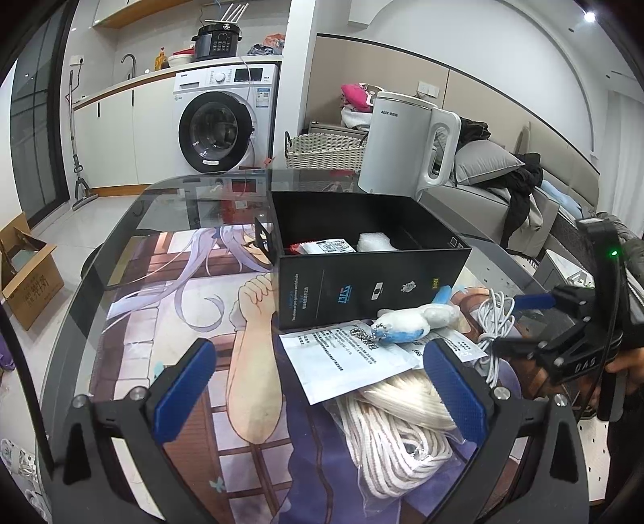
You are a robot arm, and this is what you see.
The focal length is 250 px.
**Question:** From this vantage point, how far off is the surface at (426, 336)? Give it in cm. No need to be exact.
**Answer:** ~17 centimetres

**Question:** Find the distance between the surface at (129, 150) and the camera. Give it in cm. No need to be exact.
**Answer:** ~121 centimetres

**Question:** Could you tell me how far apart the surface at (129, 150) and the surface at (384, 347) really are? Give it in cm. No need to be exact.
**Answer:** ~196 centimetres

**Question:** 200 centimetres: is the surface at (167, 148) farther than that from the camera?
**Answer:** No

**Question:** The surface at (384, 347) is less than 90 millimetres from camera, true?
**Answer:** No

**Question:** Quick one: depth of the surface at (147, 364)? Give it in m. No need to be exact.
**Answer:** ~0.15 metres

